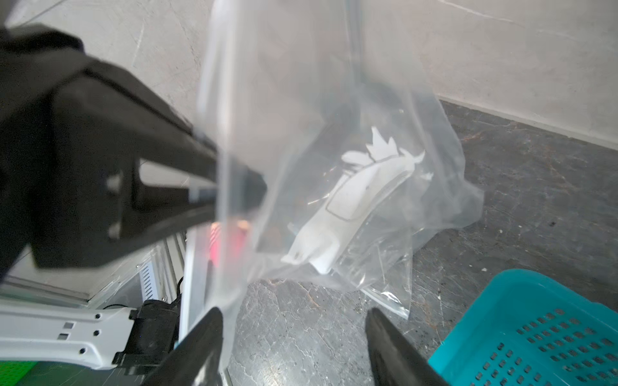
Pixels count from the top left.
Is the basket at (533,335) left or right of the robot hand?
right
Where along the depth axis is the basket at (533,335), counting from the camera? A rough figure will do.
25 cm
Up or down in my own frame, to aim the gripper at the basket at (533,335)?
down
